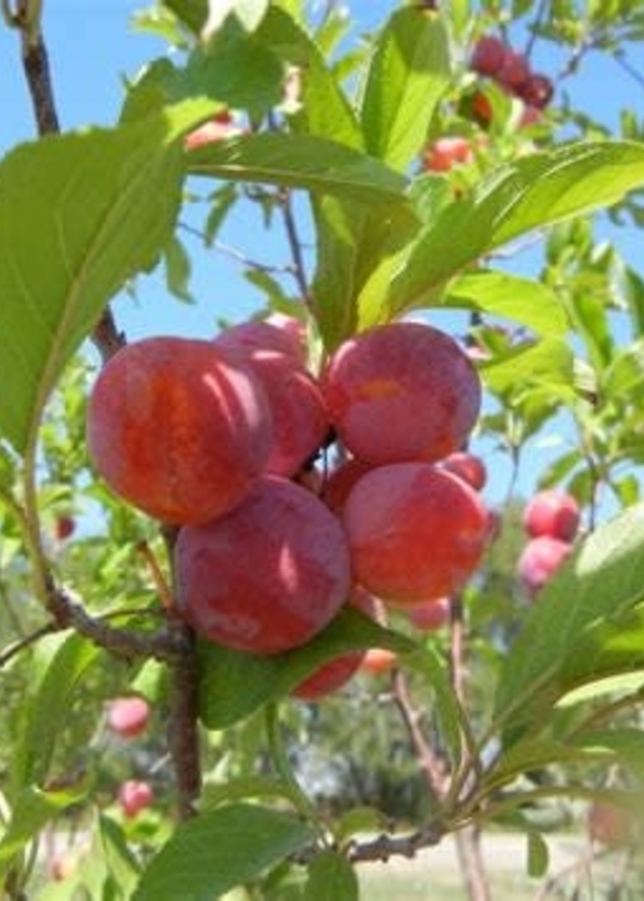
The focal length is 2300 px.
Question: Give your best guess for how wide the unripe plum seen at (178, 428) is.
A. 4.5 centimeters
B. 1.1 centimeters
C. 2.8 centimeters
D. 1.8 centimeters
Answer: C

Question: Estimate the distance from the camera to the green leaf seen at (300, 165).
A. 19.6 centimeters
B. 34.8 centimeters
Answer: B

Question: In the real world, how wide is the cluster of small fruit seen at (267, 444)?
A. 12.9 centimeters
B. 25.2 centimeters
C. 6.6 centimeters
D. 3.4 centimeters
Answer: C

Question: How far does the camera sit from the unripe plum seen at (178, 428)?
A. 8.2 centimeters
B. 17.4 centimeters
C. 36.7 centimeters
Answer: C

